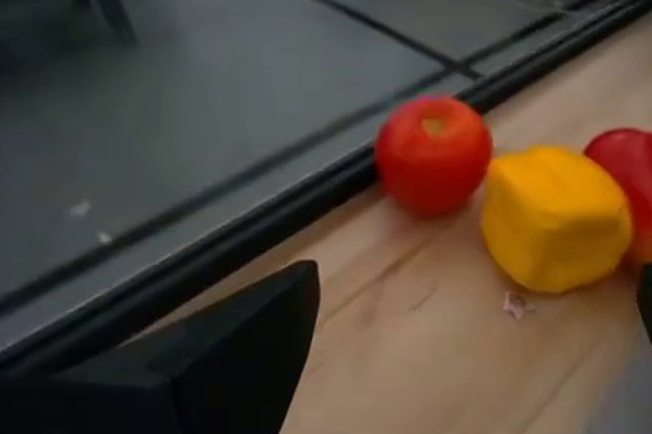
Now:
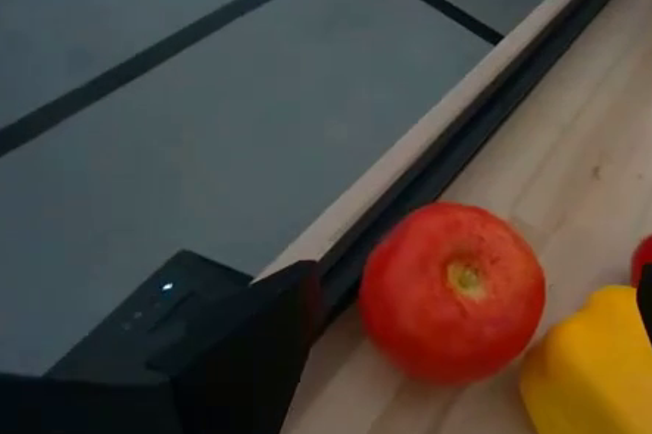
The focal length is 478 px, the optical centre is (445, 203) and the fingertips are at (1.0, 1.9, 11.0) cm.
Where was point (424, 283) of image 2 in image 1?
[408, 129]
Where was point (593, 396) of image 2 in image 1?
[509, 187]
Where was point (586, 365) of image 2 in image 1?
[508, 173]
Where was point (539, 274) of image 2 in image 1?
[484, 128]
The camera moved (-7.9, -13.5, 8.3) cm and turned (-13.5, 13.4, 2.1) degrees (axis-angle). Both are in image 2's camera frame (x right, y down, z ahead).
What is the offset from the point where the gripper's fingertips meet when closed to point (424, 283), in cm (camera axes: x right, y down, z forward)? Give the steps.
In image 1: (408, 129)
Lens distortion: small
With the camera's turn undone = (408, 129) rotated by (13.5, -13.4, -2.1) degrees = (279, 3)
Shift in y = 3 - 283 = -280 px
Pixels from centre = 3 - 203 = -200 px
Depth = (focal length · move down - pixels from centre · move ahead) / shift = (478 · (-13.5) - (-200) · 8.3) / (-280) = (-6453 - (-1660)) / (-280) = -4793 / (-280) = 17.1 cm
Right of the camera = (x - centre x) · depth / focal length = (424 - 445) · 17.1 / 478 = -0.8 cm
Down from the camera = (y - centre y) · depth / focal length = (283 - 203) · 17.1 / 478 = 2.9 cm
From the fingertips = (right, down, depth) - fingertips = (-0.8, 2.9, 17.1) - (1.0, 1.9, 11.0) = (-1.8, 1.0, 6.1) cm
Between the fingers? no
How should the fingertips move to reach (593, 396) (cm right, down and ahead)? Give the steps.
In image 1: (509, 187)
Lens distortion: small
With the camera's turn undone = (509, 187) rotated by (13.5, -13.4, -2.1) degrees = (394, 71)
Shift in y = 71 - 396 = -325 px
Pixels from centre = 71 - 203 = -132 px
Depth = (focal length · move down - pixels from centre · move ahead) / shift = (478 · (-13.5) - (-132) · 8.3) / (-325) = (-6453 - (-1095.6)) / (-325) = -5357.4 / (-325) = 16.5 cm
Right of the camera = (x - centre x) · depth / focal length = (593 - 445) · 16.5 / 478 = 5.1 cm
Down from the camera = (y - centre y) · depth / focal length = (396 - 203) · 16.5 / 478 = 6.7 cm
From the fingertips = (right, down, depth) - fingertips = (5.1, 6.7, 16.5) - (1.0, 1.9, 11.0) = (4.1, 4.8, 5.5) cm
Between the fingers? no
